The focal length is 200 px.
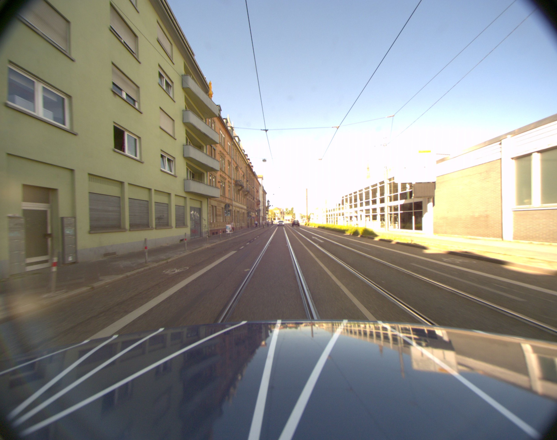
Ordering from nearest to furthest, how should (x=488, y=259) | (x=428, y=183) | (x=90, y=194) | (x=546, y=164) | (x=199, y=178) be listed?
(x=488, y=259)
(x=90, y=194)
(x=546, y=164)
(x=428, y=183)
(x=199, y=178)

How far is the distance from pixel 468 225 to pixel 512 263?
7.83m

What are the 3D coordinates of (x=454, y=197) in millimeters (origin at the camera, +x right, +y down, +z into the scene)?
(12468, -1759, 13928)

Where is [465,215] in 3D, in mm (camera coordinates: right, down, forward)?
(12515, -466, 13148)

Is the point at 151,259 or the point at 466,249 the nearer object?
the point at 151,259

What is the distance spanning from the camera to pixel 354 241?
14.5 metres

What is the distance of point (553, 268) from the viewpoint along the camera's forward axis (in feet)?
19.5

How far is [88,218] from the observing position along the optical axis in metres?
8.00

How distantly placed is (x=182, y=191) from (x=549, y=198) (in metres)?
21.0

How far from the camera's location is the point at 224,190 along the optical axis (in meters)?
27.1

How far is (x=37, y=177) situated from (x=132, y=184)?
3896 millimetres

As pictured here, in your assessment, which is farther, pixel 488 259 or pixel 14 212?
pixel 488 259

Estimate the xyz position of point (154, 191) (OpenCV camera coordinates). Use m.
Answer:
(-7.59, -1.84, 11.90)

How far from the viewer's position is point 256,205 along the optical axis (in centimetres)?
6116

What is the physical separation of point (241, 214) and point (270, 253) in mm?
27688

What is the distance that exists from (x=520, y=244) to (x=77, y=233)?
799 inches

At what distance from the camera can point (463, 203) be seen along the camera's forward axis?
523 inches

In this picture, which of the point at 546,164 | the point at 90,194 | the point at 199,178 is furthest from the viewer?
the point at 199,178

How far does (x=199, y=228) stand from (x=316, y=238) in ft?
36.0

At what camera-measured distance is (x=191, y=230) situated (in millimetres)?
17008

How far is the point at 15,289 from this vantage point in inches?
201

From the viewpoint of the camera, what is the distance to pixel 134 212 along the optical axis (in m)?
10.5

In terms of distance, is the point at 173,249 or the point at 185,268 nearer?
the point at 185,268
